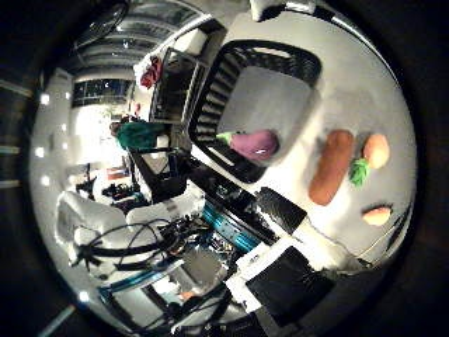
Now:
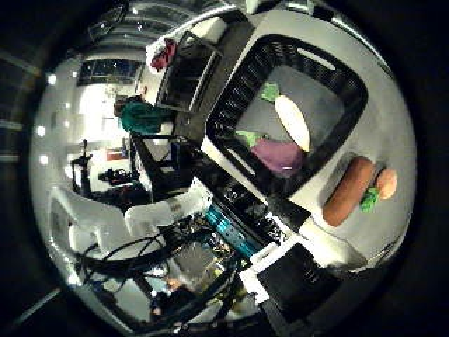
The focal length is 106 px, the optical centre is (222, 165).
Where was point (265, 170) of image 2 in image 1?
[244, 161]
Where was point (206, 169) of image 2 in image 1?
[202, 174]
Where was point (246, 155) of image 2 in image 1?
[225, 151]
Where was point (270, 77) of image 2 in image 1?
[239, 80]
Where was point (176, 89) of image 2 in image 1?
[166, 103]
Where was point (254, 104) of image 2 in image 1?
[229, 106]
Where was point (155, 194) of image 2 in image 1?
[155, 201]
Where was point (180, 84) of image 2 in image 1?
[170, 99]
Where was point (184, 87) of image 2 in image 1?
[174, 101]
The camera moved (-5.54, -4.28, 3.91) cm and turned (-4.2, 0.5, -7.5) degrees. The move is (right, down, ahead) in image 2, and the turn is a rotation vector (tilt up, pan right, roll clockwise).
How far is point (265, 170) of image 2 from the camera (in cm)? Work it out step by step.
Match in image 1: (244, 161)
Lens distortion: small
With the camera's turn undone = (244, 161) rotated by (4.2, -0.5, 7.5) degrees = (244, 156)
Disparity in x = 244 - 265 = -21 px
Pixels from centre = 244 - 222 = 22 px
Depth = (focal length * move right - pixels from centre * move ahead) / disparity = (106 * (-5.54) - 22 * 3.91) / (-21) = (-587.24 - 86.02) / (-21) = -673.26 / (-21) = 32.1 cm
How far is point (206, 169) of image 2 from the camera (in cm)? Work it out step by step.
Match in image 1: (202, 174)
Lens distortion: small
With the camera's turn undone = (202, 174) rotated by (4.2, -0.5, 7.5) degrees = (201, 163)
Disparity in y = 163 - 169 = -6 px, too small to triangulate
Depth by eye ~ 83.5 cm
